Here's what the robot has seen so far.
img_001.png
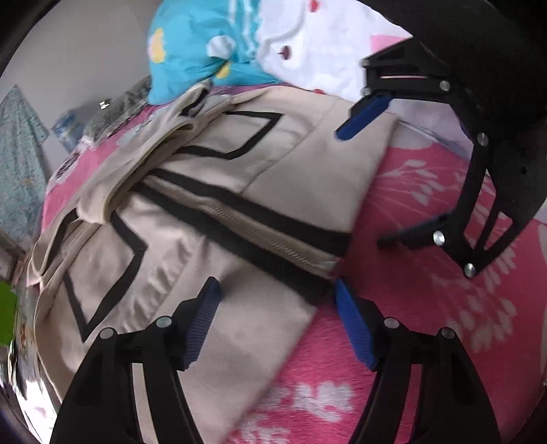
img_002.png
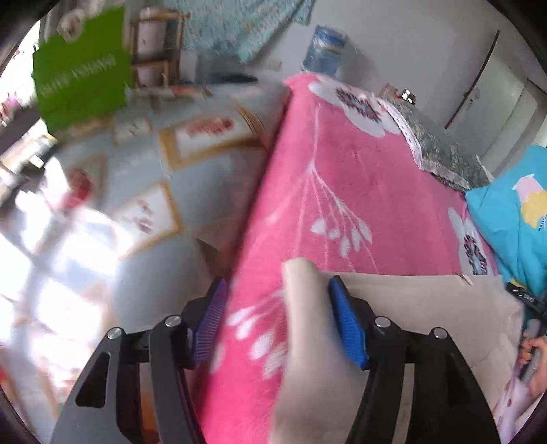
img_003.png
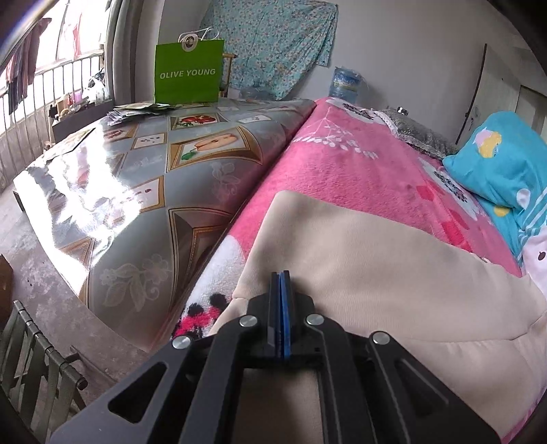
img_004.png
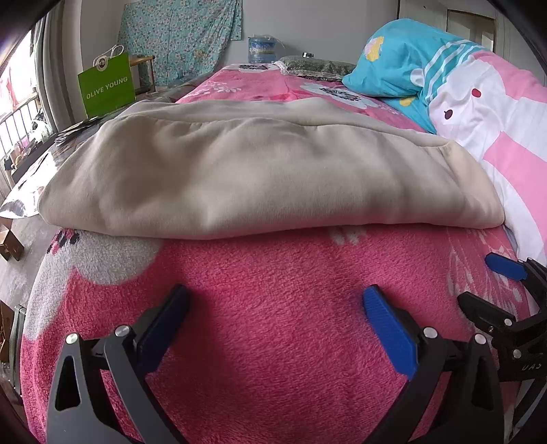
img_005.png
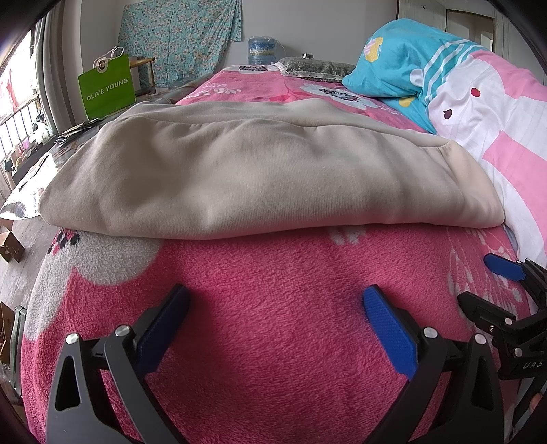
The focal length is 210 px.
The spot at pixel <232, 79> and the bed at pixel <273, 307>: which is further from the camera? The spot at pixel <232, 79>
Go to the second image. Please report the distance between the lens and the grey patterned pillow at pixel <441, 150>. Around 335mm
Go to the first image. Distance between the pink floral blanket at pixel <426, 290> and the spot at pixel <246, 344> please Around 121mm
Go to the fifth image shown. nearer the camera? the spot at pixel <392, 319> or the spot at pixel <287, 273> The spot at pixel <392, 319>
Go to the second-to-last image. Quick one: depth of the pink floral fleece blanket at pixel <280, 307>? Around 109mm
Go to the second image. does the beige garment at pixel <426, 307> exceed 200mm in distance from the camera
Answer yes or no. No
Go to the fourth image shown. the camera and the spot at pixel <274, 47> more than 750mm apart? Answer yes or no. Yes
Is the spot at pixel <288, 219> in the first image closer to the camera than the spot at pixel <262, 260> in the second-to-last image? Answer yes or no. No
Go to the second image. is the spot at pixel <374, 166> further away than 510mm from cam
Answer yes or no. No
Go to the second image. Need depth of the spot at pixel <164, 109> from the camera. Around 277mm
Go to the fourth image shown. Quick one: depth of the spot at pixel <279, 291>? Around 114mm
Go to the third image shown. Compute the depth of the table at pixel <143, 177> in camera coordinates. Around 214mm
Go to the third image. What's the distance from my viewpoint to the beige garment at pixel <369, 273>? Around 133mm
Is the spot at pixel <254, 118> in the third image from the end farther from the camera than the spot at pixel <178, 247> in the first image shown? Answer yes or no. Yes
